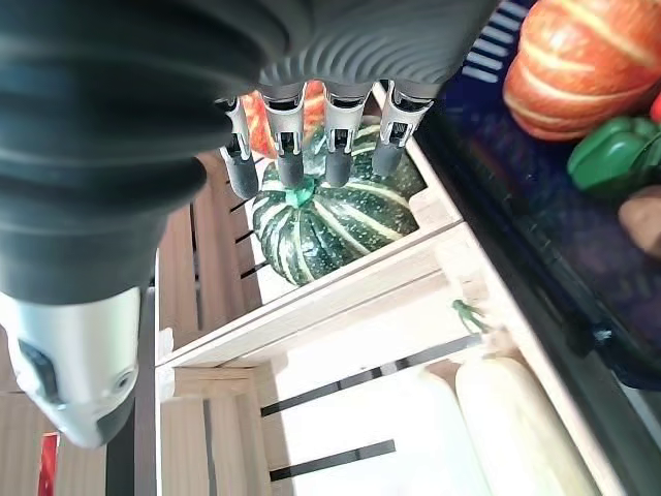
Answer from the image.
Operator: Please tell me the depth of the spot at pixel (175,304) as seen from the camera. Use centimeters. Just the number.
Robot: 45.8
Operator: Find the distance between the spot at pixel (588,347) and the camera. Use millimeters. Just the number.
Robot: 266
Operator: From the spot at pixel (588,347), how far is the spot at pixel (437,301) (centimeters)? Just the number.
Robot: 16.1
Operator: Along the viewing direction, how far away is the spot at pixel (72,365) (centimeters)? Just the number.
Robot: 7.5
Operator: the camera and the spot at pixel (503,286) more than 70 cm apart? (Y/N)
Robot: N
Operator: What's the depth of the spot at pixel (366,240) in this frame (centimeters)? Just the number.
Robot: 33.7
